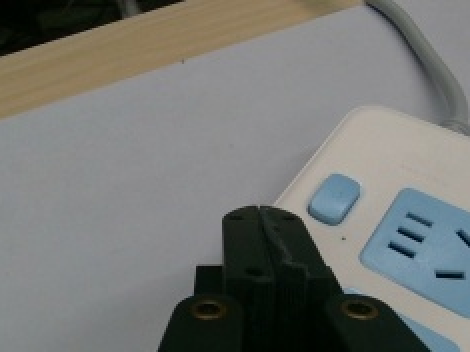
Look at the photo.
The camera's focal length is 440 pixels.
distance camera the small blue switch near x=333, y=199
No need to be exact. 13 centimetres
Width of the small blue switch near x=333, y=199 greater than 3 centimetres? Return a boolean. false
